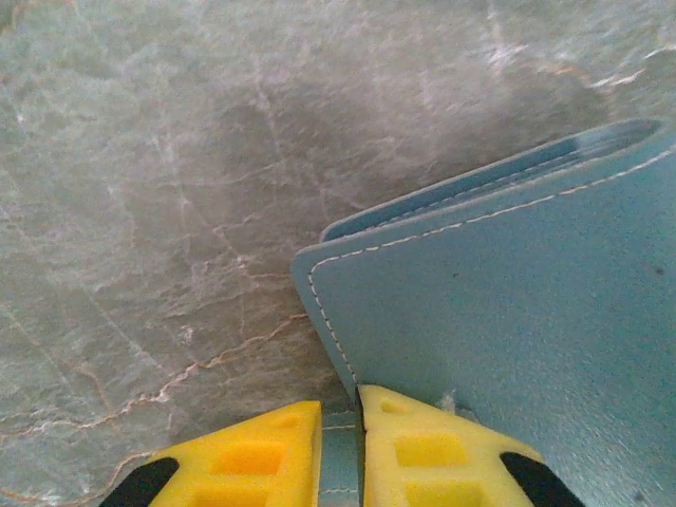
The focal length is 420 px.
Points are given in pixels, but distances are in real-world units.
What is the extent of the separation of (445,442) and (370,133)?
0.202ft

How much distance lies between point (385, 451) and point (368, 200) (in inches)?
2.01

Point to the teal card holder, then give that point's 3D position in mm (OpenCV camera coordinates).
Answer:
[507,317], at (32, 11, 75)

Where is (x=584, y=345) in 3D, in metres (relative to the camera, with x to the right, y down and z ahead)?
(0.046, 0.017, 0.075)

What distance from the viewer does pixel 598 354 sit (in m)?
0.08

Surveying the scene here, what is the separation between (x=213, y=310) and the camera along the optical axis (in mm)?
95

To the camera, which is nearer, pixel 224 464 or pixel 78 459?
pixel 224 464

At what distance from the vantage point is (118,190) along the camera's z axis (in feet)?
0.28

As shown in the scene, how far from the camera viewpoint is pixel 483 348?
7.8cm

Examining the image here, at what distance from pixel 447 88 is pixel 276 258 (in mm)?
52

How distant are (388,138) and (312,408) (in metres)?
0.06

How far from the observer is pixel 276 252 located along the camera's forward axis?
0.306 feet

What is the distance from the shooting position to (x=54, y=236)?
87 millimetres

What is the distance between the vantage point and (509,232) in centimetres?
7.1

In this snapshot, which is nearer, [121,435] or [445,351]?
[445,351]

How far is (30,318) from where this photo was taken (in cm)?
9.1

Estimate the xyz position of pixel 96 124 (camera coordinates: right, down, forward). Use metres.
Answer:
(-0.047, -0.026, 0.082)
